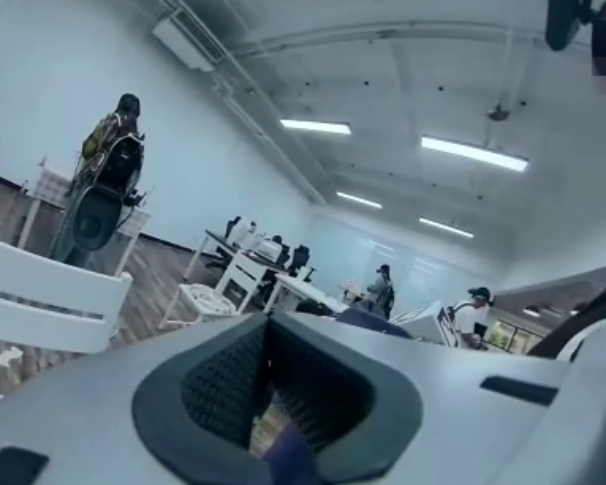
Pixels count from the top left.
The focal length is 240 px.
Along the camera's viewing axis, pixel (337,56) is 2.59 metres out.
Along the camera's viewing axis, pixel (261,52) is 2.68 metres out.
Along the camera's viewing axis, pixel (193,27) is 2.03 metres out.
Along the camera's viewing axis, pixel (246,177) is 4.76 metres out.
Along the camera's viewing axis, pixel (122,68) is 2.10 metres out.
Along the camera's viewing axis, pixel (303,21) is 2.02 metres out.
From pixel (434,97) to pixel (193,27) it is 3.26 metres.
